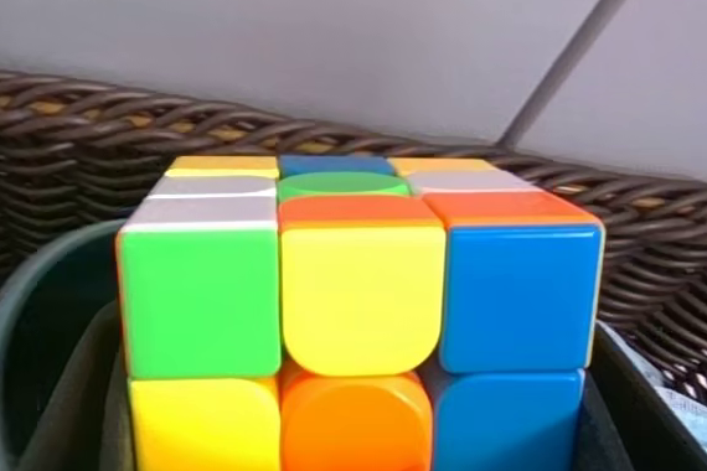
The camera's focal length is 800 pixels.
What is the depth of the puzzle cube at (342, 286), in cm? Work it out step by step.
Actual size ≈ 1.8 cm
Edge pixels: (280, 286), (442, 286)
Size in pixels = 442 - 280 = 162 px
Depth = focal length · actual size / size in pixels = 800 · 1.8 / 162 = 8.9 cm
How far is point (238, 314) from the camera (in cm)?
9.1
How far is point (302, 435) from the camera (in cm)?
9.7
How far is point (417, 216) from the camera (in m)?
0.09
